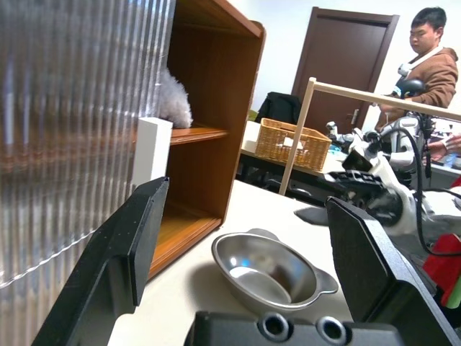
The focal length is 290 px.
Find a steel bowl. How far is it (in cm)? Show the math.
Location: (268, 275)
Endpoints: (215, 240), (308, 305)
Size in the image = sqrt((308 - 215)**2 + (305 - 240)**2) = 113 px
Physical size ~ 13.9 cm
Depth = focal length * physical size / size in the image = 290 * 13.9 / 113 = 35.7 cm
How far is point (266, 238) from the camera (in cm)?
40.9
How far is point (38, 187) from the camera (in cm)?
16.8
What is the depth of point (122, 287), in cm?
7.4
